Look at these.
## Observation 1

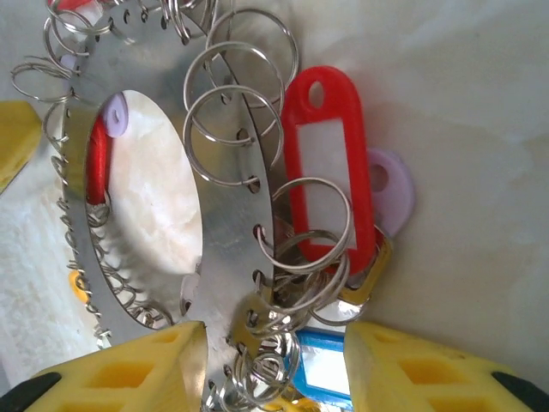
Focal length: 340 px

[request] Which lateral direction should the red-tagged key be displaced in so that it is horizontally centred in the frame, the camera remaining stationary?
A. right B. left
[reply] A
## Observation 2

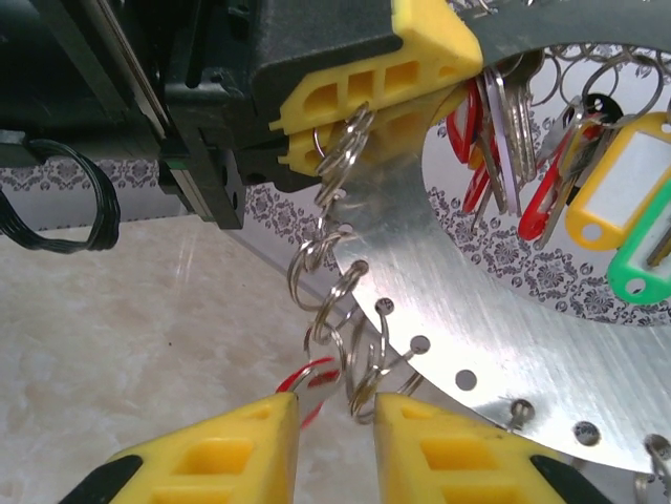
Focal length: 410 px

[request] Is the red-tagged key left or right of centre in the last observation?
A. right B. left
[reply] A
